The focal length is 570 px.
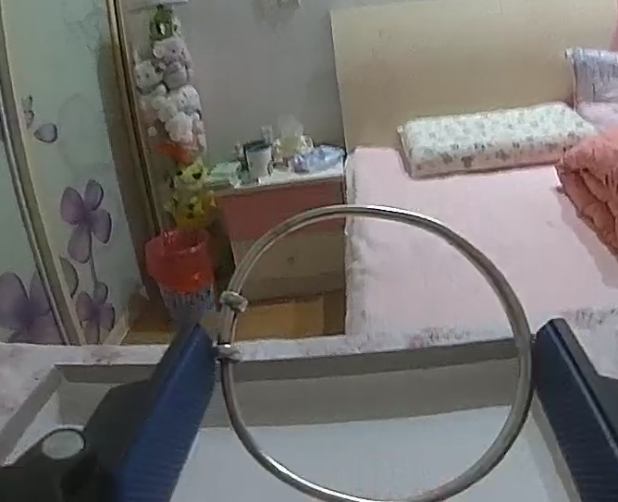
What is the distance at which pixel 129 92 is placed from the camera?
215.7cm

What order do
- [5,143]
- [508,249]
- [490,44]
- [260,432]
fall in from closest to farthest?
[260,432] → [508,249] → [5,143] → [490,44]

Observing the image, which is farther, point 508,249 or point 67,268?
point 67,268

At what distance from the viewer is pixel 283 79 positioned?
7.078ft

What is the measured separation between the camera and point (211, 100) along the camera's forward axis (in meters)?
2.21

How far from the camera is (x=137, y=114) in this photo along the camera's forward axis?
85.87 inches

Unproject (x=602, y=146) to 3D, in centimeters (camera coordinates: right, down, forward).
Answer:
(67.6, -23.3, 117.4)

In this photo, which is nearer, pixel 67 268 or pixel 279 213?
pixel 67 268

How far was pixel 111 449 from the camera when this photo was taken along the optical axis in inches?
3.19

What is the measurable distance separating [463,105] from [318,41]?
613mm

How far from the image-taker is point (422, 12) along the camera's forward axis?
1973mm

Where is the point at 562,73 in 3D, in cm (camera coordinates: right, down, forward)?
(97.6, -68.1, 197.6)

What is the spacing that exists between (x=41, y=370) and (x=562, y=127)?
1766mm

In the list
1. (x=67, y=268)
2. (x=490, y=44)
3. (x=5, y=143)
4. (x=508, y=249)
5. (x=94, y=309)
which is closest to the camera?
(x=508, y=249)

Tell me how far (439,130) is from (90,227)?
4.129 feet

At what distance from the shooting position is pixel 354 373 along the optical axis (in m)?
0.34

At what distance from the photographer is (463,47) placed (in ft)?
6.54

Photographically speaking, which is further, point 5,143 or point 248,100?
point 248,100

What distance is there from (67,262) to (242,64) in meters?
1.03

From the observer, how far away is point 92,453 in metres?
0.08

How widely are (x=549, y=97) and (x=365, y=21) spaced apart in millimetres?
773

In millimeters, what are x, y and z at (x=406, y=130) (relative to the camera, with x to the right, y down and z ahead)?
(345, -426, 1971)

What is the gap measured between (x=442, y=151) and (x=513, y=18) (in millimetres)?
695
